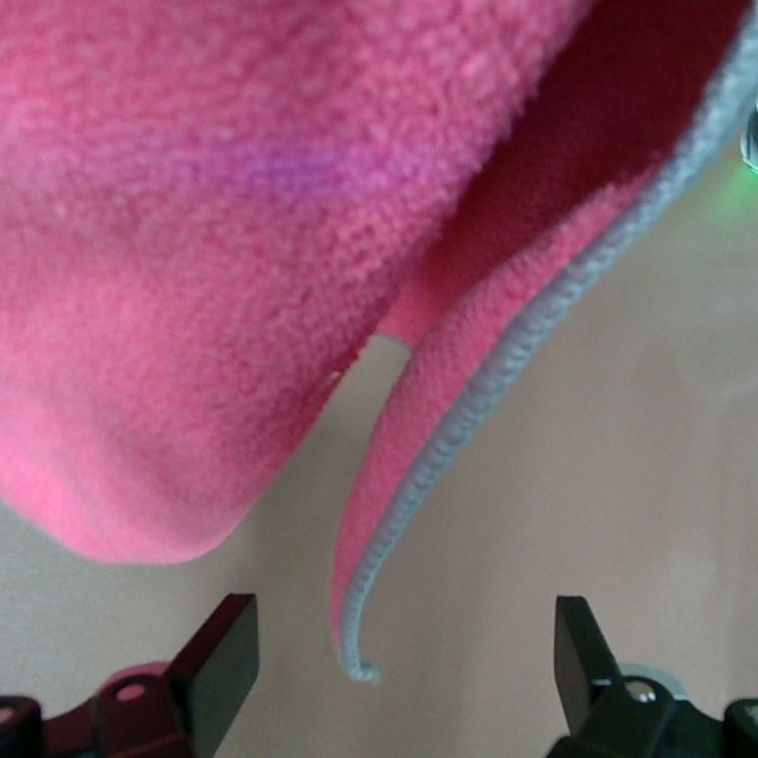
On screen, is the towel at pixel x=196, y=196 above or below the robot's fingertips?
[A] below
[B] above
B
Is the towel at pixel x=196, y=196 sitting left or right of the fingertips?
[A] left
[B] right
A
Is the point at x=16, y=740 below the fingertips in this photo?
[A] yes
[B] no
A
